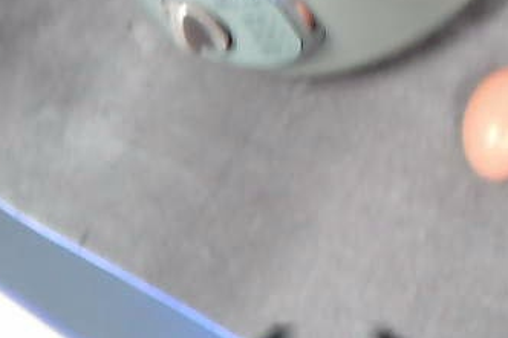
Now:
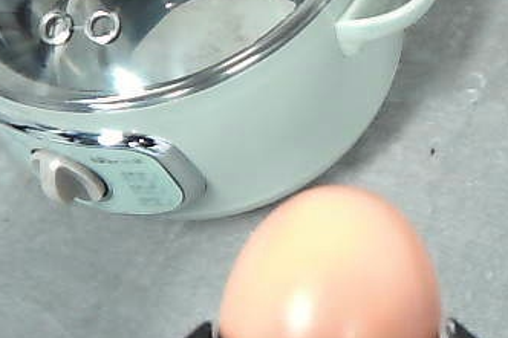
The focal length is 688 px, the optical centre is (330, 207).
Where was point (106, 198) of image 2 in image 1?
[230, 48]
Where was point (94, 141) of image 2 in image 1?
out of view
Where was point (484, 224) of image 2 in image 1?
out of view
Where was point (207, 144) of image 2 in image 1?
out of view
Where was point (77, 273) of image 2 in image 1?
[210, 131]
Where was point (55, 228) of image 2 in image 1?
[190, 91]
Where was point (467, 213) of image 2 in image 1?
out of view
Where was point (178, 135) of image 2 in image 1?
out of view
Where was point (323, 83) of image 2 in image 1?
out of view
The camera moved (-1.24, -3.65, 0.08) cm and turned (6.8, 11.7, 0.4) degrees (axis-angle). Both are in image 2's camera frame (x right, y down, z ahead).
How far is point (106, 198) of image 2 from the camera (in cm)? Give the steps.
In image 1: (230, 48)
Lens distortion: small
Corrected for the turn = (230, 48) rotated by (-6.8, -11.7, -0.4) degrees = (83, 128)
Disparity in y = 128 − 198 = -70 px
Pixels from centre = 128 − 207 = -79 px
Depth = (focal length × move down − pixels from centre × move ahead) / disparity = (688 × (-3.65) − (-79) × 0.08) / (-70) = (-2511.2 − (-6.32)) / (-70) = -2504.88 / (-70) = 35.8 cm
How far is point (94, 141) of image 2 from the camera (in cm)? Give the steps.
In image 1: out of view, so can't triangulate
Depth by eye ≈ 31.7 cm
